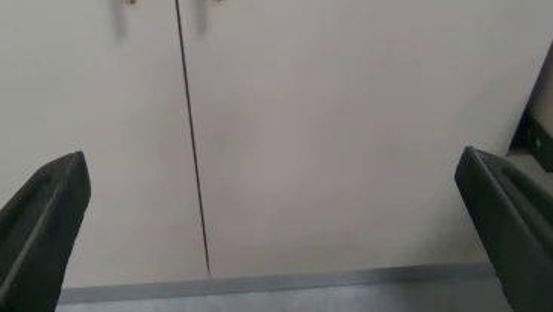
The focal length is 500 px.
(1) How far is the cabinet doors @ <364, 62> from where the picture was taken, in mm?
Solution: 565 millimetres.
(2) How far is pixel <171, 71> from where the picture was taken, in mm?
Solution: 537 millimetres.
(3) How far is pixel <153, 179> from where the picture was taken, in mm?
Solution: 629 millimetres.
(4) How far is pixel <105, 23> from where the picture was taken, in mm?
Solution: 491 millimetres.
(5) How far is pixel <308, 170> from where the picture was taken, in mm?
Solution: 658 millimetres.
